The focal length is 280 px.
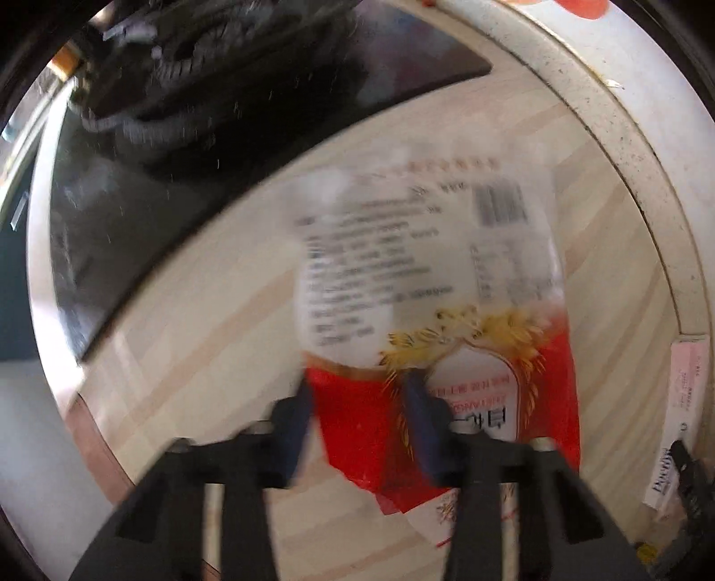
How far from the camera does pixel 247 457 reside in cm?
6.2

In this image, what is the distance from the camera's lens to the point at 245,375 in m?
0.127

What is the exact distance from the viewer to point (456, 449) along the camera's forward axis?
0.068m

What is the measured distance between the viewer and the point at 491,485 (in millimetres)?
49

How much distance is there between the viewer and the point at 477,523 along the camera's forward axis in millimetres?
39

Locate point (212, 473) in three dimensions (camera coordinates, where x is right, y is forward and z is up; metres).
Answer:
(-0.040, 0.056, -0.046)

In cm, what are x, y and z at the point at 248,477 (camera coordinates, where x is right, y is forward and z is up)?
(-2.7, 5.3, -4.3)

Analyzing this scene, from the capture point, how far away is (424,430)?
79 millimetres

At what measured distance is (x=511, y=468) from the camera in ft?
0.185

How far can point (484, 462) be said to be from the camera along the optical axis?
2.29 inches

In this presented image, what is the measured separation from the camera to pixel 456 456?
2.60 inches

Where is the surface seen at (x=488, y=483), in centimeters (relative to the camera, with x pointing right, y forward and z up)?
(3.2, 5.0, -4.4)
